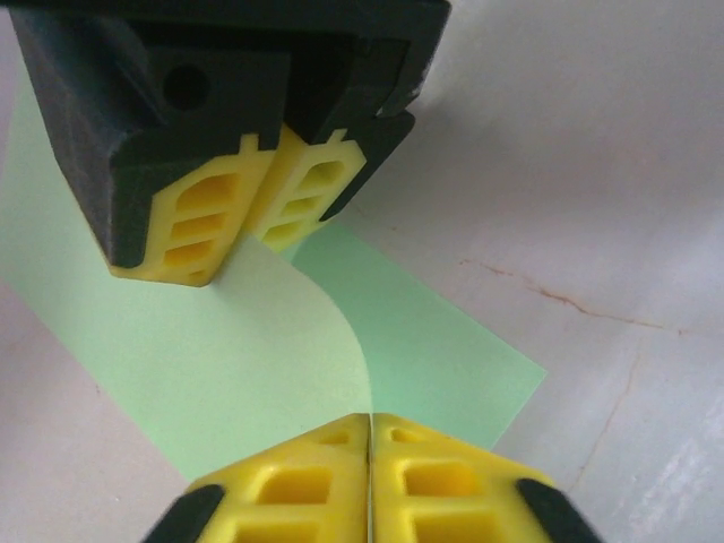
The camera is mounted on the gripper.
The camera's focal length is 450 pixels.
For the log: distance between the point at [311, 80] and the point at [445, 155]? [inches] 3 in
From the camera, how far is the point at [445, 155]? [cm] 14 cm
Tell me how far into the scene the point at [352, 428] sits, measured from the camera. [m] 0.08 m
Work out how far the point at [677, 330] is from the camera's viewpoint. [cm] 12 cm
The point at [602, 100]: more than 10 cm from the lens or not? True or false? true
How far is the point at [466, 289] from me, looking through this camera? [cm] 13 cm
